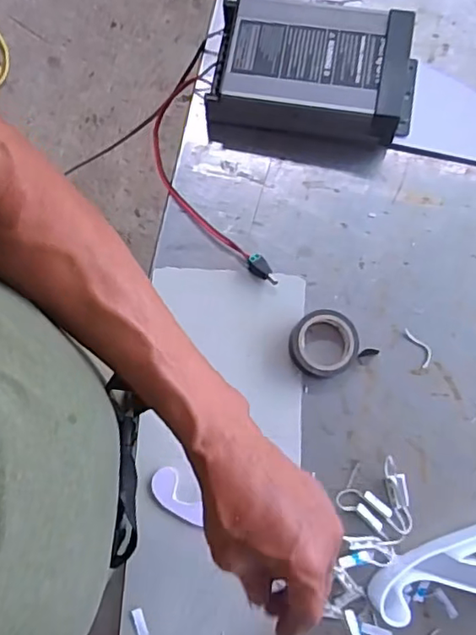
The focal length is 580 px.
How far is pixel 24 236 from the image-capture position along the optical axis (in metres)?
0.324

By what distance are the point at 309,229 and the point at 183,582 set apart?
1.066ft

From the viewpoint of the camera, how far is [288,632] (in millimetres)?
370

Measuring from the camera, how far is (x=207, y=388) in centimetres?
35.2

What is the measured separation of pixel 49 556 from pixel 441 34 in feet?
1.906

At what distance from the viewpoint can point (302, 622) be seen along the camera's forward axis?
1.191 ft

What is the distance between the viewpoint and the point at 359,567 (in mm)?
476

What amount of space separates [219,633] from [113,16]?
4.805 feet

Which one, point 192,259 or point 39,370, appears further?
point 192,259

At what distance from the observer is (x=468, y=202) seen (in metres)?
0.544

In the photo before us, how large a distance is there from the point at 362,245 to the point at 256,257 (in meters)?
0.100

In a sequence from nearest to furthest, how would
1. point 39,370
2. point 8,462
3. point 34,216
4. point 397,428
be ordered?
point 8,462, point 39,370, point 34,216, point 397,428

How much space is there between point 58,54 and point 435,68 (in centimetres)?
115.0

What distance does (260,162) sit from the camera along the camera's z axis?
55.5 cm

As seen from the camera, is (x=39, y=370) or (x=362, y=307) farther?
(x=362, y=307)

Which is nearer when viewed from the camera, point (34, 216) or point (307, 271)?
point (34, 216)

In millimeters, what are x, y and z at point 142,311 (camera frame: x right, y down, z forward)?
(-58, -4, 346)

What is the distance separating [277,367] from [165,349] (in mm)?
185

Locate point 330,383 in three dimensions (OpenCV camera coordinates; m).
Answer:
(0.080, 0.057, 0.504)

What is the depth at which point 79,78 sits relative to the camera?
4.674 ft

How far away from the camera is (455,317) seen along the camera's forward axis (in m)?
0.517

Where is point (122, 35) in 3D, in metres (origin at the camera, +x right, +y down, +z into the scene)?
(-0.291, -0.713, 1.451)

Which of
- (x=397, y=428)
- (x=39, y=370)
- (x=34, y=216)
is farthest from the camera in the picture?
(x=397, y=428)
